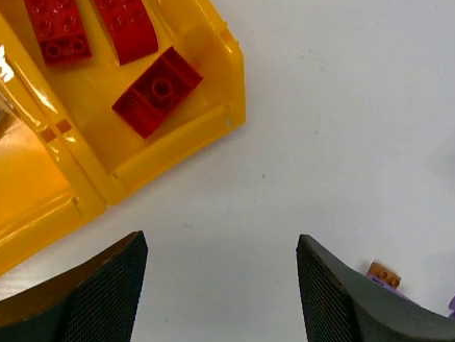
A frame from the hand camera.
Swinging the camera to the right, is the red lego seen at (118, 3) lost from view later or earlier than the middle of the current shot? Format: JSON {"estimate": "earlier"}
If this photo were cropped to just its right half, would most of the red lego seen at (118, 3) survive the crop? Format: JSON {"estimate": "no"}
